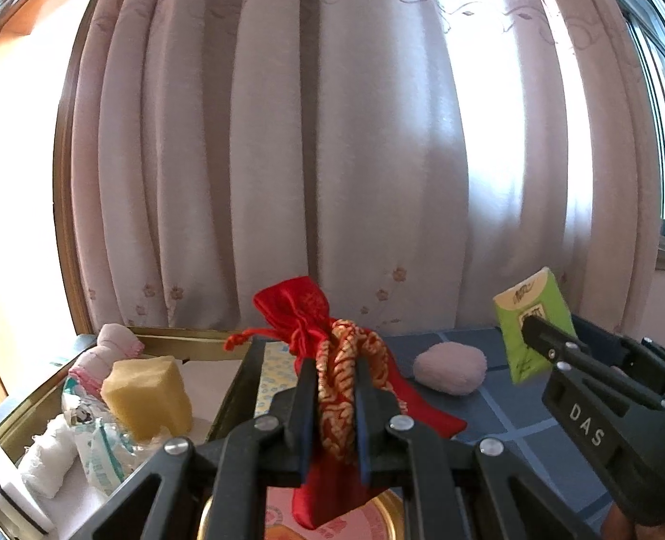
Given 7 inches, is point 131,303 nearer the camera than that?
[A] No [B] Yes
[A]
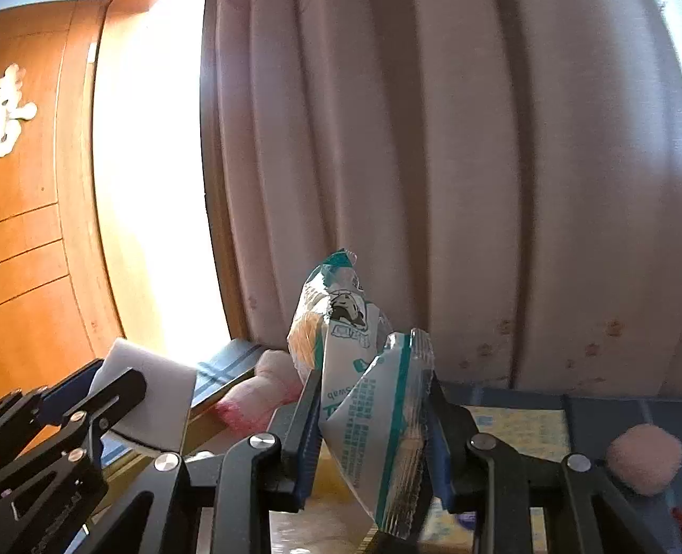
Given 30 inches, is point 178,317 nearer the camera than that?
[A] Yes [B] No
[B]
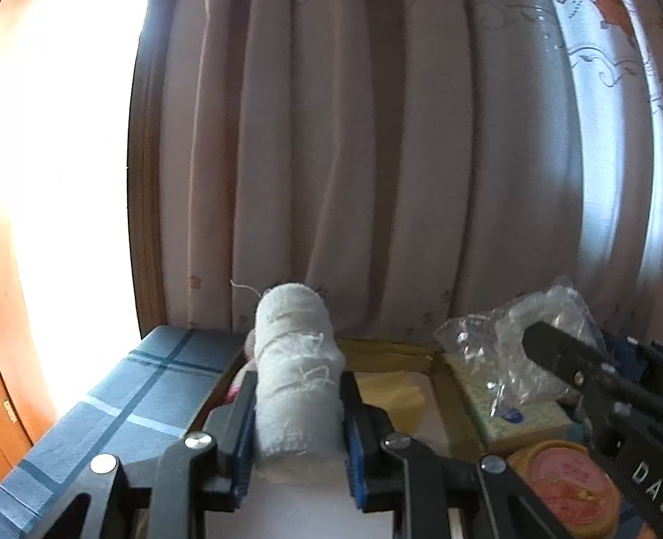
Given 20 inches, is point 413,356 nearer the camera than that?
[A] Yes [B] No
[A]
